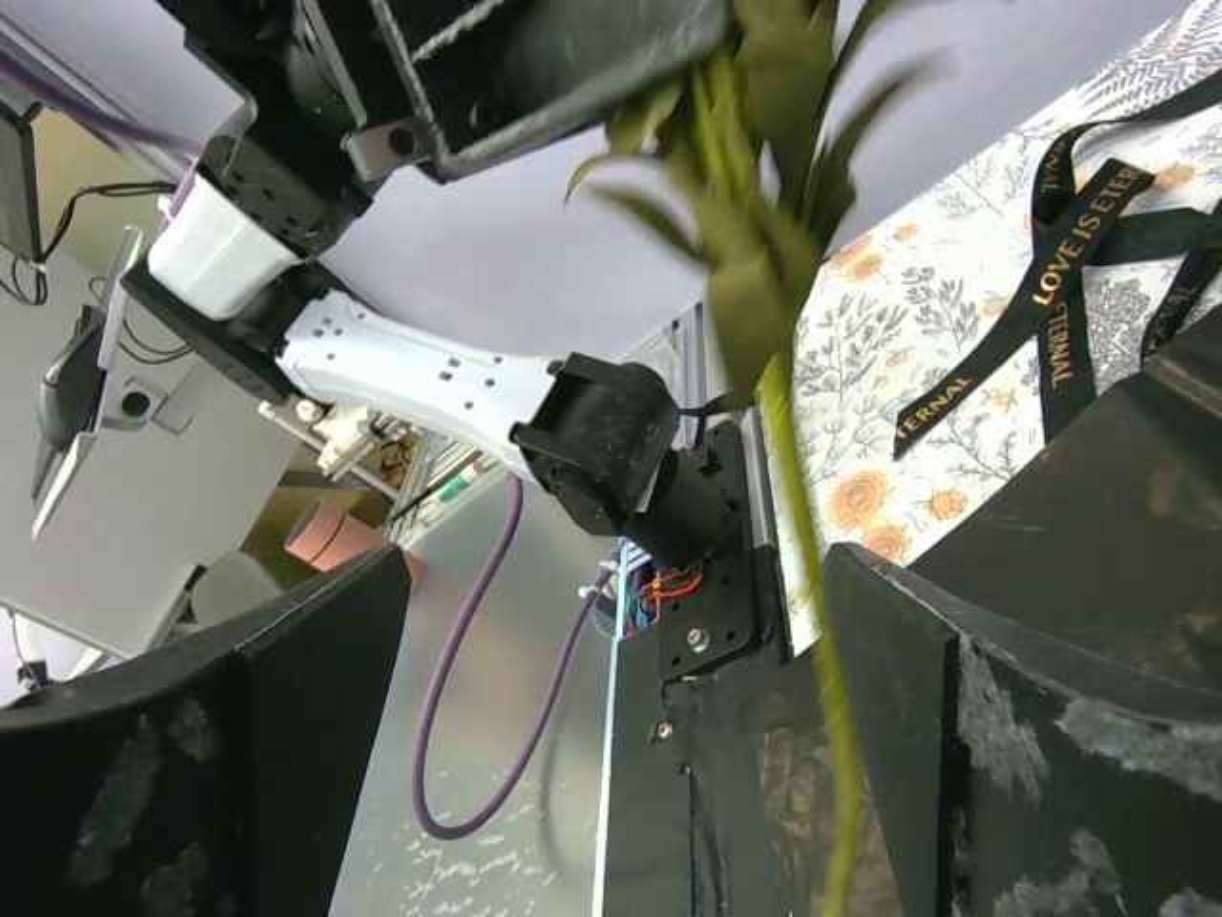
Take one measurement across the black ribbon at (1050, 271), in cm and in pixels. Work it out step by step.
Real size: about 18.6 cm
Endpoints: (914, 444), (1132, 167)
Apparent size = sqrt((1132 - 914)^2 + (444 - 167)^2) = 352 px
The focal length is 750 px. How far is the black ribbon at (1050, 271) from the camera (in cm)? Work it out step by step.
Distance = focal length * real size / apparent size = 750 * 18.6 / 352 = 39.6 cm
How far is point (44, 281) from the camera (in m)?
0.77
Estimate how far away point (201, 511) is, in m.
2.25
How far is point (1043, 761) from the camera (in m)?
0.07
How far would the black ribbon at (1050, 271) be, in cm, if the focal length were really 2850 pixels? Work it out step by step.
Distance = focal length * real size / apparent size = 2850 * 18.6 / 352 = 150.6 cm
